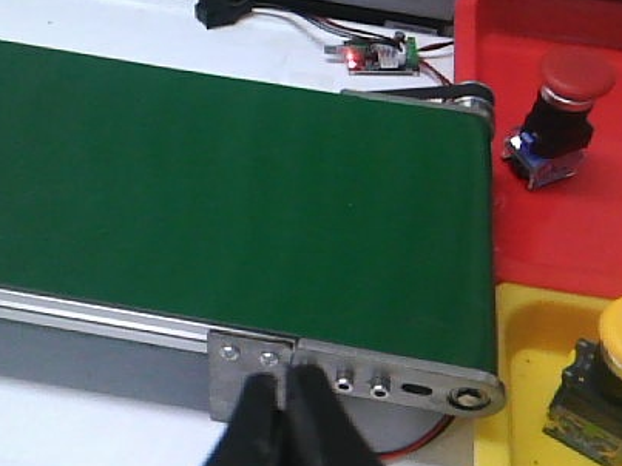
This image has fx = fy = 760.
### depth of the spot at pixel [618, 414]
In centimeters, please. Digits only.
31.6

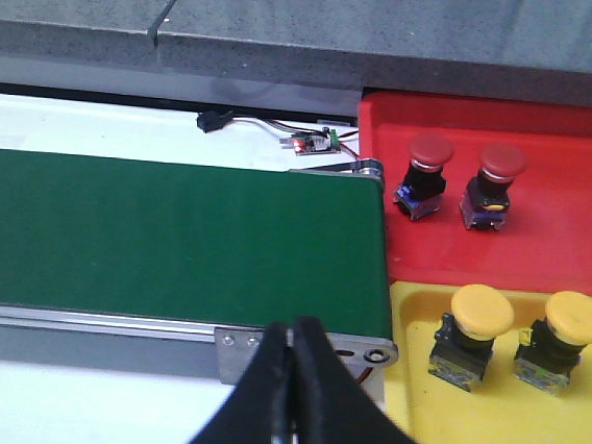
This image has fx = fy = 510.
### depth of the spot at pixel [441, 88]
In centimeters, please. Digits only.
53.6

